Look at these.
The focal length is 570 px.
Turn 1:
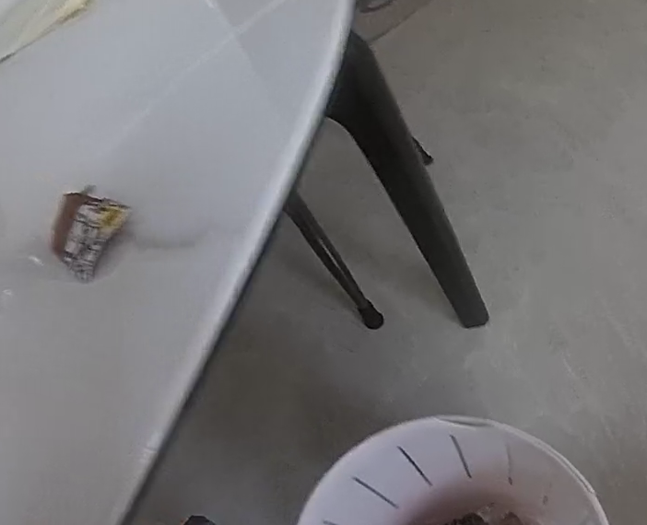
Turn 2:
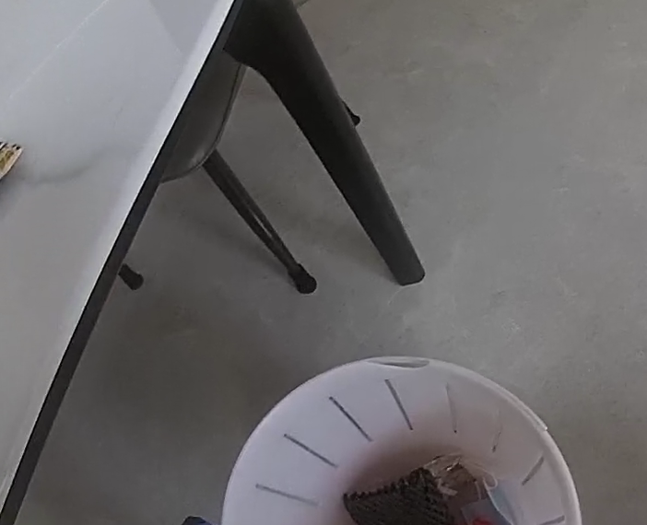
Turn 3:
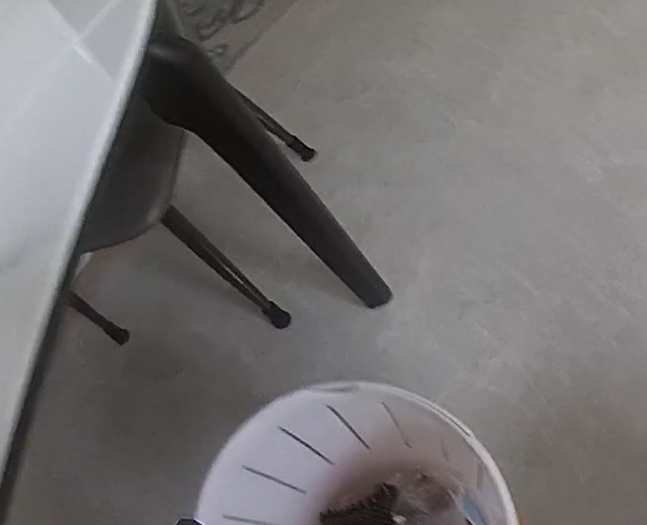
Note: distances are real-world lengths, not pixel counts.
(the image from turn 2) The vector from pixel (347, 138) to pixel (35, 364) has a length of 53.7 cm.
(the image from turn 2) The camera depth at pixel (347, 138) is 69.8 cm.
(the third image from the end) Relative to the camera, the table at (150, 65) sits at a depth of 45.7 cm.
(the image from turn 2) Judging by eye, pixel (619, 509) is 72.8 cm from the camera.
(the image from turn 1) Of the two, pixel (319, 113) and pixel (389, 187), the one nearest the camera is pixel (319, 113).
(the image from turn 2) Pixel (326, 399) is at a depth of 43.5 cm.
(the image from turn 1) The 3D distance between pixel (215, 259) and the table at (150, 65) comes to 25.3 cm.
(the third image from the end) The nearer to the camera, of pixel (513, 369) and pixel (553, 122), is pixel (513, 369).
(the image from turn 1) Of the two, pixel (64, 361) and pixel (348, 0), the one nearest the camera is pixel (64, 361).
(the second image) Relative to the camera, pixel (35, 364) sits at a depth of 22.0 cm.
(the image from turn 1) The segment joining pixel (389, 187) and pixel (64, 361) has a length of 49.7 cm.
